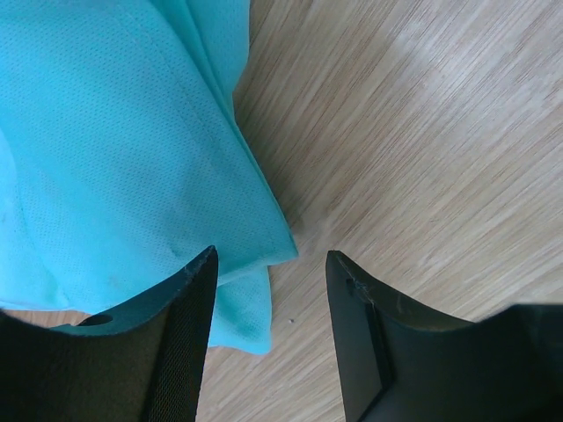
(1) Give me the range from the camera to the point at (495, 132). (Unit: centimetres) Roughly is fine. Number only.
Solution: 12
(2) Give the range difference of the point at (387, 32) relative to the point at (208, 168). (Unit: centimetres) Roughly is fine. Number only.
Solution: -2
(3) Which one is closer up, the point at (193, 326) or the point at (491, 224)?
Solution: point at (193, 326)
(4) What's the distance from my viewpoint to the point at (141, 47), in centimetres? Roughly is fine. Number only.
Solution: 11
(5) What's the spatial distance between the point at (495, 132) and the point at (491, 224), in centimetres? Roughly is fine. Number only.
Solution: 4
